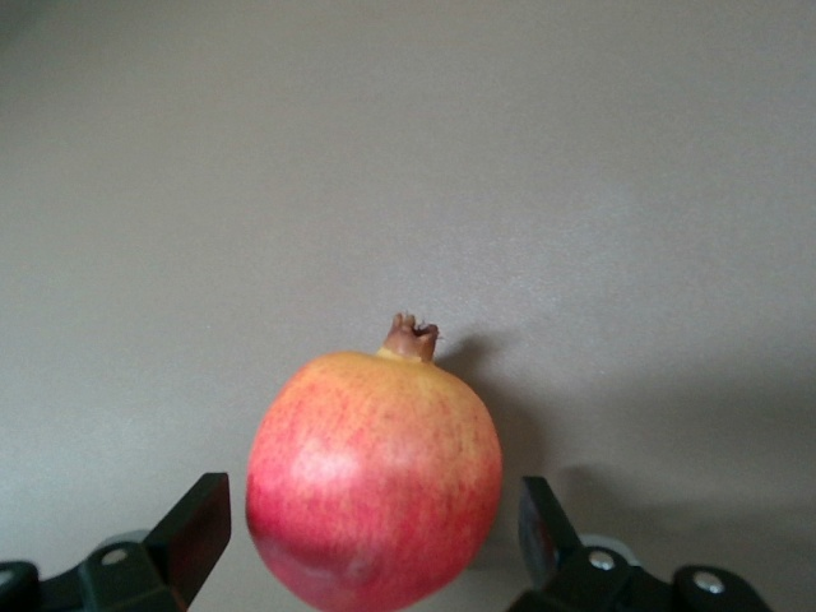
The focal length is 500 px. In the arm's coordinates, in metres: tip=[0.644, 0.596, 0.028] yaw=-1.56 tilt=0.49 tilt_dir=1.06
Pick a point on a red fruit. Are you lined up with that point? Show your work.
Red fruit: at (375, 478)
Going straight down, the gripper lands at: (378, 487)
Gap right in the picture ≈ 0.021 m
Gap up in the picture ≈ 0.013 m
Picture right, in the arm's axes = (cos(yaw), sin(yaw)) = (cos(-1.56), sin(-1.56)) = (0.011, -1.000)
Picture up, in the arm's axes = (-sin(yaw), cos(yaw)) = (1.000, 0.011)
Move = gap right * picture right + gap up * picture up = 0.021 * (0.011, -1.000) + 0.013 * (1.000, 0.011) = (0.013, -0.021) m
Target = tip + move = (0.644, 0.596) + (0.013, -0.021) = (0.657, 0.575) m
Distance to move = sqrt(0.013^2 + (-0.021)^2) = 0.025 m
Lined up (within 0.02 m)? 0.025 >= 0.02, so no
